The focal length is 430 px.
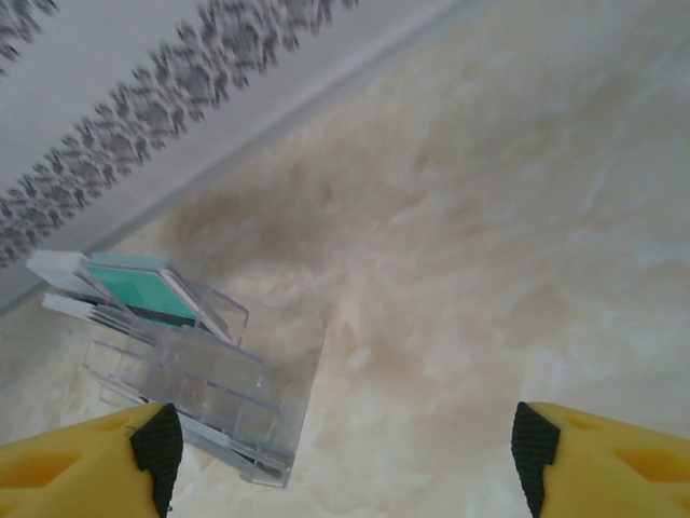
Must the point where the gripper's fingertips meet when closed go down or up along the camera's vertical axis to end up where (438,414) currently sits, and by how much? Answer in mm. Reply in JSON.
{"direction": "down", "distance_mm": 44}

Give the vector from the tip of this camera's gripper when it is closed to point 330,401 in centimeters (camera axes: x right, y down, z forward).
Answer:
(-1.0, 5.0, 16.8)

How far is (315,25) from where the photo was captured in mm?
332

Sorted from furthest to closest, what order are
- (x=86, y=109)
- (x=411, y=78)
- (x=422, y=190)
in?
(x=86, y=109), (x=411, y=78), (x=422, y=190)

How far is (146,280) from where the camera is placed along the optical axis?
214 millimetres

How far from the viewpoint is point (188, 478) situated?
309mm

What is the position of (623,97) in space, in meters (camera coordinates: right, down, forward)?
(0.147, -0.087, 0.221)

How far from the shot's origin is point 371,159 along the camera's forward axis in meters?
0.31

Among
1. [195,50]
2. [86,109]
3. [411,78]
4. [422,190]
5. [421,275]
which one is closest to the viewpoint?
[421,275]

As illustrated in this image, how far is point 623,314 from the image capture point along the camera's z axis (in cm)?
18.9

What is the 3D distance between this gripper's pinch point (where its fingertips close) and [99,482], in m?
0.05

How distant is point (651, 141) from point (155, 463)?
245 millimetres

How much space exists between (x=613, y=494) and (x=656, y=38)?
25.4cm

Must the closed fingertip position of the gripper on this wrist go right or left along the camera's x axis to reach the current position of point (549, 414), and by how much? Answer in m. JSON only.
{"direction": "right", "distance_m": 0.039}

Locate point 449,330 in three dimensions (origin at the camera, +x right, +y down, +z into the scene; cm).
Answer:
(5.7, 3.7, 23.3)

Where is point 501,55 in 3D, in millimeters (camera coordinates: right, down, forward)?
(102, -136, 274)

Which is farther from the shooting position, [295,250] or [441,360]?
[295,250]

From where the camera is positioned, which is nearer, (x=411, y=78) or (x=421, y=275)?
(x=421, y=275)

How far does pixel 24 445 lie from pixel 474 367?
0.633ft

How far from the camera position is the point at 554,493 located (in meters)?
0.08

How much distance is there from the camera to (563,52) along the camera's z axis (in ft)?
0.82

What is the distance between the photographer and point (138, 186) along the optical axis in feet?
1.54

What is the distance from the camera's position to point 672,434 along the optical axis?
0.17m

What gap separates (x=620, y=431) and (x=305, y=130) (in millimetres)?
336

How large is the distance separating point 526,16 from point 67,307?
1.196ft

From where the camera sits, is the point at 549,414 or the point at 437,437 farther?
the point at 437,437

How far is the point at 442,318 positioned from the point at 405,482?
3.47 inches
